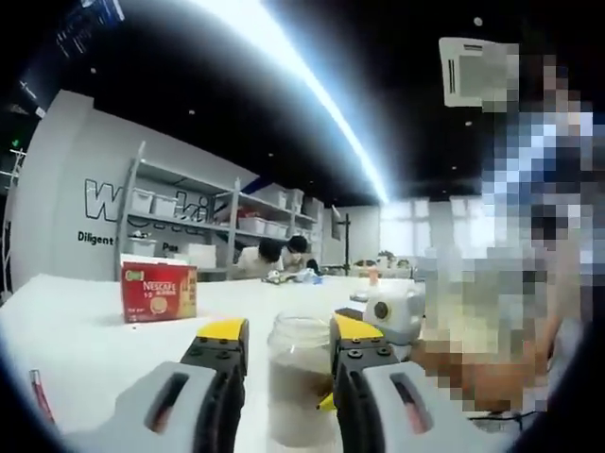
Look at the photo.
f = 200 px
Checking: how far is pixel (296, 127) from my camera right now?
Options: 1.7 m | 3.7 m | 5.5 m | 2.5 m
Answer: 2.5 m
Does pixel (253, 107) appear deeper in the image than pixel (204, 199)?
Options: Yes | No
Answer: No
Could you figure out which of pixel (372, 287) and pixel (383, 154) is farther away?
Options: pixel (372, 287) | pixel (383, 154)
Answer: pixel (383, 154)
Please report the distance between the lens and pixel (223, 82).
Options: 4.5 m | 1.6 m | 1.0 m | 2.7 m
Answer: 1.6 m
